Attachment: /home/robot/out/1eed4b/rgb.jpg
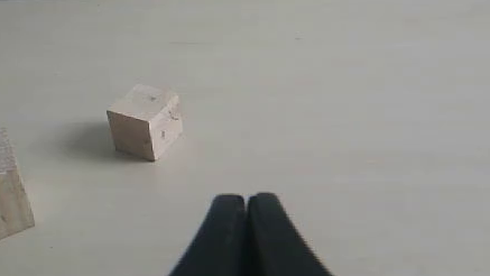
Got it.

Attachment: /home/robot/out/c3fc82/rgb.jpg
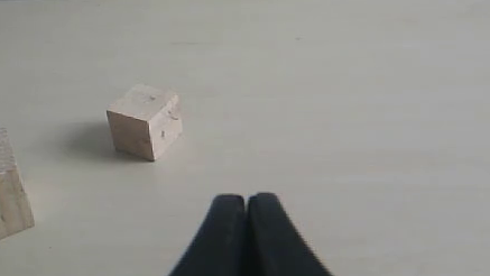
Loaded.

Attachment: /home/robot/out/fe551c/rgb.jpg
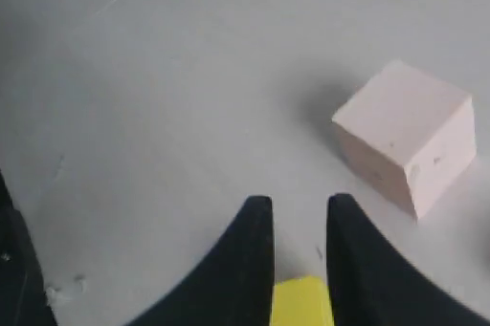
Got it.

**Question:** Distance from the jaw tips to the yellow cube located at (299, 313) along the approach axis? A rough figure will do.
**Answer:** 152 mm

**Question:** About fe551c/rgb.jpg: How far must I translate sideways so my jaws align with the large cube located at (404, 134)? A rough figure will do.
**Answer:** Right by 87 mm

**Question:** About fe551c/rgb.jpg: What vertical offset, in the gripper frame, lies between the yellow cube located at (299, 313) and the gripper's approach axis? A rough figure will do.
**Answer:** Down by 178 mm

